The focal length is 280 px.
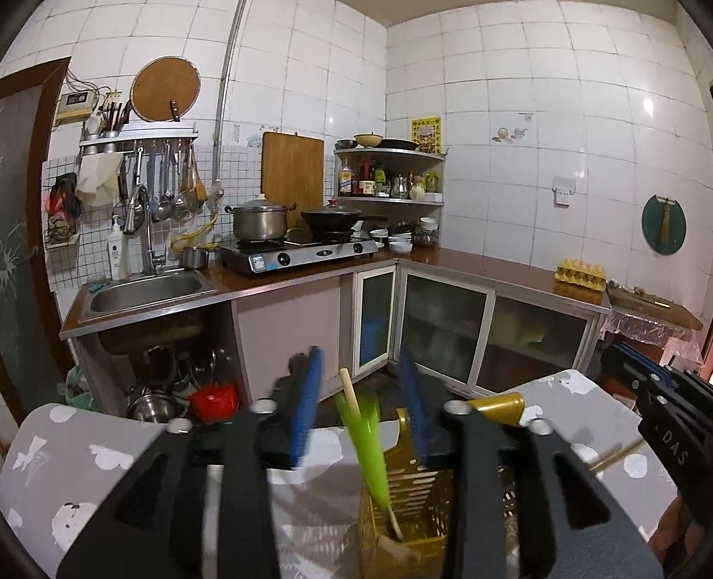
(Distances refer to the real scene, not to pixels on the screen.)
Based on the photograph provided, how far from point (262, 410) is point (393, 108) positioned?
2.411m

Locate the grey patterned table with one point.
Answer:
[83, 464]

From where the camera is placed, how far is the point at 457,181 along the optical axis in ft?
5.740

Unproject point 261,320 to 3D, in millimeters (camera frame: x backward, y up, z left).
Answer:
(-1044, -121, 364)

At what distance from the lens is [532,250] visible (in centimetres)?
149.5

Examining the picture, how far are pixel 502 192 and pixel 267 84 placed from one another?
157.6 cm

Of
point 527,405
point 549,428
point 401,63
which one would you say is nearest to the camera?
point 549,428

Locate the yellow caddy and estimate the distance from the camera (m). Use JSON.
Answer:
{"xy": [405, 510], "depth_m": 0.215}

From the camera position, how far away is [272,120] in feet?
4.520

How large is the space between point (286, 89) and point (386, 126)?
952mm

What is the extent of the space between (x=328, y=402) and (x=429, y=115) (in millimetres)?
2015

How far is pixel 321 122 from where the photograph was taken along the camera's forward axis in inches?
63.49

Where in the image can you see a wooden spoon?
(352, 398)

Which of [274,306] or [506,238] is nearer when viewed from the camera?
[274,306]

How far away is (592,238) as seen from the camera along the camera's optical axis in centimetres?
119.8

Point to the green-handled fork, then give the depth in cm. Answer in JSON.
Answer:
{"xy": [366, 451], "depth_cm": 10.8}

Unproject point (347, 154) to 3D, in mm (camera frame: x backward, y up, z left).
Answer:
(-1742, 899, 63)

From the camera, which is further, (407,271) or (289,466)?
(407,271)

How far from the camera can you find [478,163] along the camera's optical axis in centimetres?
161.2

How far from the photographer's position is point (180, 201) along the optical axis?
3.525 feet

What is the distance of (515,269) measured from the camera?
140.3 cm
